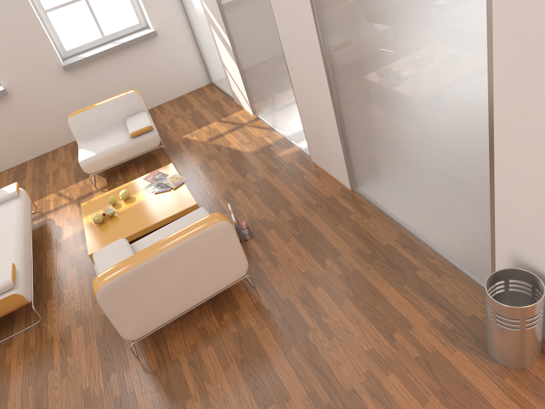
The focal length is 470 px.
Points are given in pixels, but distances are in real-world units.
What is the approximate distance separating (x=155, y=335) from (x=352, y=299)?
1.34 m

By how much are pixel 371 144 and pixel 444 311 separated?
1199 mm

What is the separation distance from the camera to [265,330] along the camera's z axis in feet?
9.70

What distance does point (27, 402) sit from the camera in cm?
302

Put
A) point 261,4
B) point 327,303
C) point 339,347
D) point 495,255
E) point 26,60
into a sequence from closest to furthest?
point 495,255
point 339,347
point 327,303
point 261,4
point 26,60

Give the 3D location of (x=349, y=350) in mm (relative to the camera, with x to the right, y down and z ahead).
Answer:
(436, 825, 2676)

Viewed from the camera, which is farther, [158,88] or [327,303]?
[158,88]

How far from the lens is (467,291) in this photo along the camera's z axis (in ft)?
9.14

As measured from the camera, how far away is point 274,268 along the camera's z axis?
3410 millimetres

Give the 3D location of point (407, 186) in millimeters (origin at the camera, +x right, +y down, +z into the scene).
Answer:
(873, -119, 3055)

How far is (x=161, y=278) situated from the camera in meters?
2.86

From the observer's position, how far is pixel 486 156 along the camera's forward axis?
7.29ft

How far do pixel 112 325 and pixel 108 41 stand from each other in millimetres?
4771

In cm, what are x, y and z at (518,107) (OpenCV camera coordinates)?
(98, -39, 188)

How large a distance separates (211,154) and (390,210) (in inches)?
95.6

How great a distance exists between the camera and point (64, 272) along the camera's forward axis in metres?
4.11

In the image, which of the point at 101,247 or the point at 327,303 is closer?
the point at 327,303

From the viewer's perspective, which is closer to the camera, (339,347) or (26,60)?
(339,347)

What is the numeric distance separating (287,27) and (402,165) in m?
1.46

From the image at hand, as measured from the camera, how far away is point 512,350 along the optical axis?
225cm

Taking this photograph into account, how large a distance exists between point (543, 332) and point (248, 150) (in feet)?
10.9

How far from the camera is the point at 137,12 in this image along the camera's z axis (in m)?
6.70

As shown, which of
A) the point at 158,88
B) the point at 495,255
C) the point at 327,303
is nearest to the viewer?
the point at 495,255
